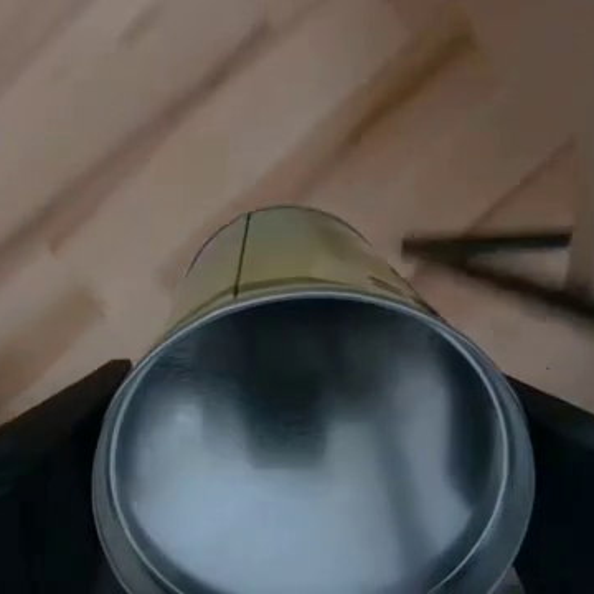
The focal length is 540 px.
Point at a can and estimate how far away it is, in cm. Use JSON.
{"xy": [304, 446], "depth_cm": 10.6}
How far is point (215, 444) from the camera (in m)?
0.10
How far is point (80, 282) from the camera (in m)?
0.26
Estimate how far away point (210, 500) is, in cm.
10.4
